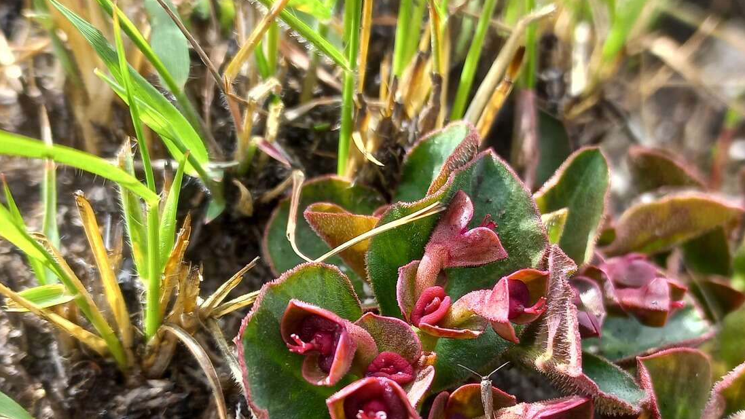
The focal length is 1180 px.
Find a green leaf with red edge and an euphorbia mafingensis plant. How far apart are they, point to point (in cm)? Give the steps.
Green leaf with red edge: at (414, 239), depth ≈ 14.9 cm
Euphorbia mafingensis plant: at (543, 320), depth ≈ 14.5 cm
Offset in the image plane ≈ 1.9 cm
Depth offset = 14.9 - 14.5 = 0.4 cm
Total distance = sqrt(offset in the image plane^2 + depth offset^2) = sqrt(1.9^2 + 0.4^2) = 1.9 cm
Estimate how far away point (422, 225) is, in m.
0.148
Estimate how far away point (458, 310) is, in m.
0.144
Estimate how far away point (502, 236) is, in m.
0.150
